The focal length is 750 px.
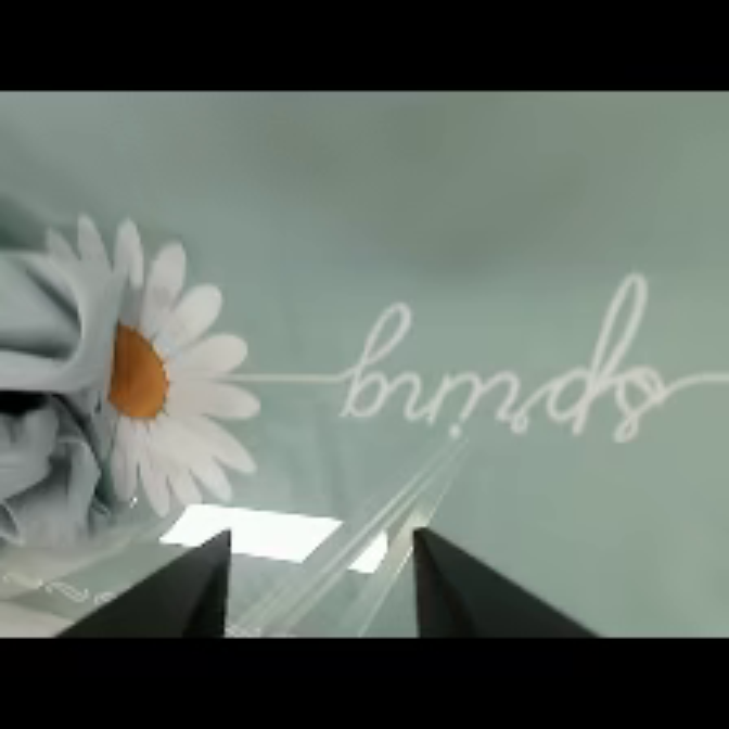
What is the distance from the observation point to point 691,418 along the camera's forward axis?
207 mm

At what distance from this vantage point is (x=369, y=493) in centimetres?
27.7

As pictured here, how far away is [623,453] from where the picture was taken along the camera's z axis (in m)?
0.22

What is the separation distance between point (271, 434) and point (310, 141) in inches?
4.41

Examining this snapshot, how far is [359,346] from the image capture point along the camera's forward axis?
252mm

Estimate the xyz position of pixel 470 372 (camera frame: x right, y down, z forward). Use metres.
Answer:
(0.049, -0.010, 0.236)

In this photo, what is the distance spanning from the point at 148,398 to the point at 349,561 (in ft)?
0.35

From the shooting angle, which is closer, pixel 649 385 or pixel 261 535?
pixel 649 385

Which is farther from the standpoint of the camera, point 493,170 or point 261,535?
point 261,535

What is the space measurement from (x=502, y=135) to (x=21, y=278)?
0.19 m

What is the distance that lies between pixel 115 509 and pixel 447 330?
0.18m

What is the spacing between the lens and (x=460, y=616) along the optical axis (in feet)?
0.51

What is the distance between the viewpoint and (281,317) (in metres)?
0.26

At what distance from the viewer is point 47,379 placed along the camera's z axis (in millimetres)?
292

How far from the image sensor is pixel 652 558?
0.746 ft

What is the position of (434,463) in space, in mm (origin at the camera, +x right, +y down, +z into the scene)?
(41, 20, 258)

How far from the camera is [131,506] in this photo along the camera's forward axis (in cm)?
34.7

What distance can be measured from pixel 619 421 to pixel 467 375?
0.154ft

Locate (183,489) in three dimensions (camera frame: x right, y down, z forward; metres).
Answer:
(-0.058, 0.037, 0.328)

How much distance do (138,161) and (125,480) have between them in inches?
5.34
